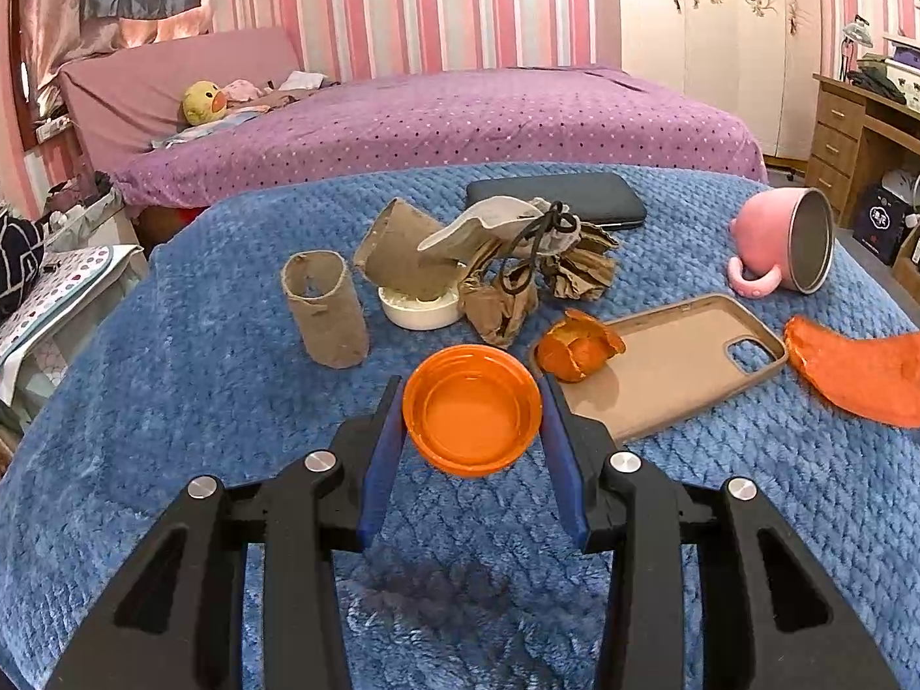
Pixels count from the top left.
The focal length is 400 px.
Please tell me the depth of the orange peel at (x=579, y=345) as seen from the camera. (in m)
about 0.190 meters
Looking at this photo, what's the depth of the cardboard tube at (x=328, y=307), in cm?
about 19.2 centimeters
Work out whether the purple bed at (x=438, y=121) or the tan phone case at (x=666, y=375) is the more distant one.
the purple bed
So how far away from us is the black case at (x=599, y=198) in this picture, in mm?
about 337 millimeters
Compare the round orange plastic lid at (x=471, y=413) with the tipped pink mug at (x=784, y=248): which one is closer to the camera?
the round orange plastic lid
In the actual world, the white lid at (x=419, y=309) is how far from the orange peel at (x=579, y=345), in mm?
about 92 millimeters
